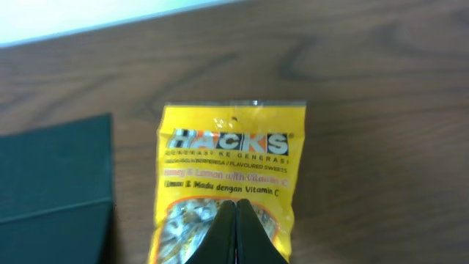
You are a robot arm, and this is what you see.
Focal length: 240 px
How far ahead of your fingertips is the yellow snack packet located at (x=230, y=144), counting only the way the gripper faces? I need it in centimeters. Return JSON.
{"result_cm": 8.0}
